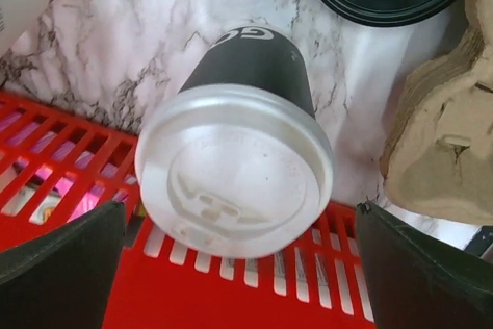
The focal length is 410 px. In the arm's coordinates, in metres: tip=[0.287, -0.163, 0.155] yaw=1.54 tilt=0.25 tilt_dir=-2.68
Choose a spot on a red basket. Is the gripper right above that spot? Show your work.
Red basket: at (202, 328)
Where the gripper would land: (247, 170)
Gap right in the image ≈ -0.020 m
Gap up in the image ≈ -0.086 m
Image right, in the arm's axes = (cos(yaw), sin(yaw)) = (cos(1.54), sin(1.54)) = (0.031, 1.000)
Image up, in the arm's axes = (-sin(yaw), cos(yaw)) = (-1.000, 0.031)
Move = gap right × image right + gap up × image up = -0.020 × (0.031, 1.000) + (-0.086) × (-1.000, 0.031) = (0.085, -0.023) m
Goal = tip + move = (0.287, -0.163) + (0.085, -0.023) = (0.372, -0.186) m
Length of the move = √(0.085² + (-0.023)²) = 0.088 m
Lined up (within 0.02 m)? 0.088 ≥ 0.02, so no
